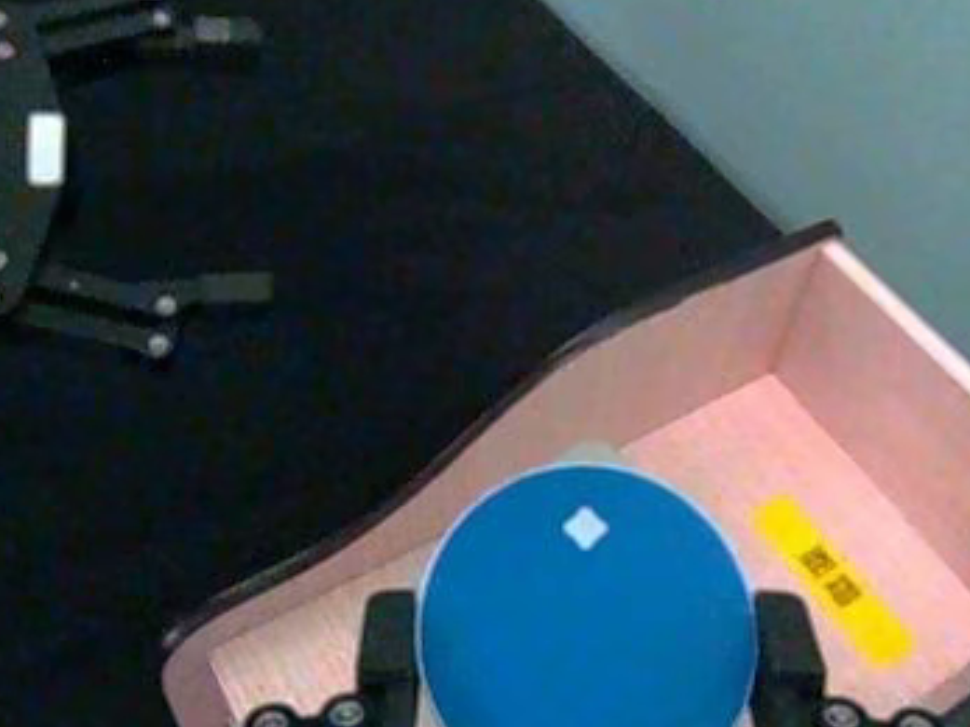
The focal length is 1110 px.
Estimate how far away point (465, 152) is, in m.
0.50
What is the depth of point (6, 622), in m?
0.34
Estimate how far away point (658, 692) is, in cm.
15.0
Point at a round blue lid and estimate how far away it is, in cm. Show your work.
Location: (582, 605)
Opposite edges: (420, 636), (753, 636)
Span in the image = 753 - 420 = 333 px
True span ≈ 4.6 cm
Depth = focal length · true span / span in the image = 1110 · 4.6 / 333 = 15.3 cm
